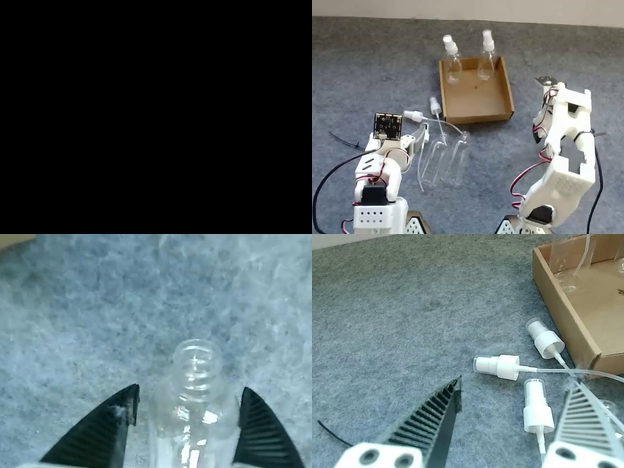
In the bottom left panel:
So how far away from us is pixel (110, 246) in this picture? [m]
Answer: 0.100
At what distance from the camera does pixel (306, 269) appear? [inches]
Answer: 3.7
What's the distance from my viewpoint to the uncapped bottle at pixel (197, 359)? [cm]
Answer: 11.9
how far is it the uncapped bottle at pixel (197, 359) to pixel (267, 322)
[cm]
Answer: 3.5
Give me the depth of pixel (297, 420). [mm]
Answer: 134
